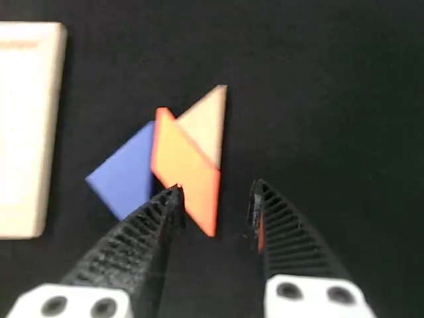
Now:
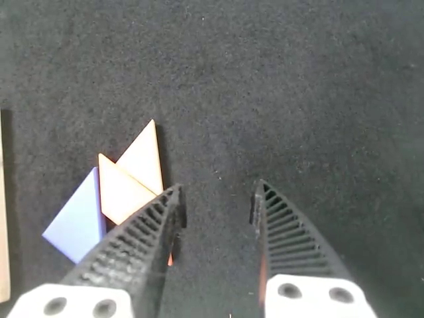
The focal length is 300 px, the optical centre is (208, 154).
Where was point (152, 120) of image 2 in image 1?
[219, 85]
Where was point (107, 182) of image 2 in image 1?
[162, 139]
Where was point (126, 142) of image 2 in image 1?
[186, 101]
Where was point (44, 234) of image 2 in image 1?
[87, 178]
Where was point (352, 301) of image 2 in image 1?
on the gripper
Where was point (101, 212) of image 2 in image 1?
[150, 168]
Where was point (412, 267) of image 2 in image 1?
out of view
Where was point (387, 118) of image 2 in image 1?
out of view
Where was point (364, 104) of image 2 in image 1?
out of view
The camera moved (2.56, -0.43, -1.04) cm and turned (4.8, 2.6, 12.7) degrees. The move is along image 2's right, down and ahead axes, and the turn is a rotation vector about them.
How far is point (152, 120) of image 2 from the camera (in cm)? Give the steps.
Match in image 1: (219, 85)
Lens distortion: small
Without the rotation = (219, 85) rotated by (-4.8, -2.6, -12.7) degrees = (193, 112)
Shift in x = 193 - 152 = 41 px
Pixels from centre = 193 - 208 = -15 px
Depth = (focal length * move right - pixels from centre * move ahead) / shift = (300 * 2.56 - (-15) * (-1.04)) / 41 = (768 - 15.6) / 41 = 752.4 / 41 = 18.4 cm
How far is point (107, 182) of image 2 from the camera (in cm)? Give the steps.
Match in image 1: (162, 139)
Lens distortion: small
Without the rotation = (162, 139) rotated by (-4.8, -2.6, -12.7) degrees = (149, 176)
Shift in x = 149 - 107 = 42 px
Pixels from centre = 149 - 208 = -59 px
Depth = (focal length * move right - pixels from centre * move ahead) / shift = (300 * 2.56 - (-59) * (-1.04)) / 42 = (768 - 61.36) / 42 = 706.64 / 42 = 16.8 cm
